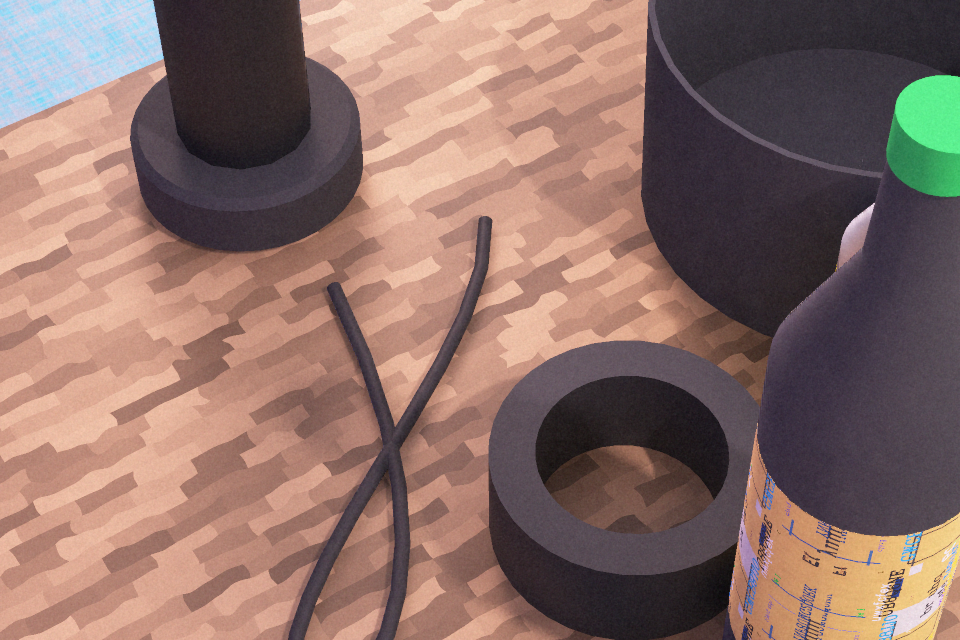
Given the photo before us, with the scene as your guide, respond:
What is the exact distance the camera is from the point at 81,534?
0.818 m

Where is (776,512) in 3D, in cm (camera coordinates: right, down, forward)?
(9.8, 6.3, 65.7)

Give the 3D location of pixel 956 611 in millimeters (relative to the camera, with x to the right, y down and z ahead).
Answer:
(189, 115, 791)

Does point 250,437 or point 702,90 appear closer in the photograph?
point 250,437

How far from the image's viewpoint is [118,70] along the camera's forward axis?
2.224 metres

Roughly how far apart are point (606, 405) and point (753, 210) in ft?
0.332

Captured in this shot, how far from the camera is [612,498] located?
2.712 ft

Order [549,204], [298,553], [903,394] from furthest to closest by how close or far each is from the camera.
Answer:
1. [549,204]
2. [298,553]
3. [903,394]

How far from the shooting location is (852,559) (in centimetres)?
64.8

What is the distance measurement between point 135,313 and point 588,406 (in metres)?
0.216

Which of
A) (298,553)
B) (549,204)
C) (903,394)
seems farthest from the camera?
(549,204)

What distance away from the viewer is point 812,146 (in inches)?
37.32

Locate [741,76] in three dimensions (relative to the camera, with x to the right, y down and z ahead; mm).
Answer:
(128, -119, 979)

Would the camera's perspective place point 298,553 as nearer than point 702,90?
Yes

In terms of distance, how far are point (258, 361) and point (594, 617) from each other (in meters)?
0.199

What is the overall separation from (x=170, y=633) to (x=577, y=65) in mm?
364

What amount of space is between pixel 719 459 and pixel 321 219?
0.226 meters

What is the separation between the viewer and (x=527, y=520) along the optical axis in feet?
2.503

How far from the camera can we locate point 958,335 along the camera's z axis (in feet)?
1.938

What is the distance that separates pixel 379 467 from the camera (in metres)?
0.830

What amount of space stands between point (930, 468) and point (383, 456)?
28.7cm

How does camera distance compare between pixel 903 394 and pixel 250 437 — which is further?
pixel 250 437

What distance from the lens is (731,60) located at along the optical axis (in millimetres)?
978
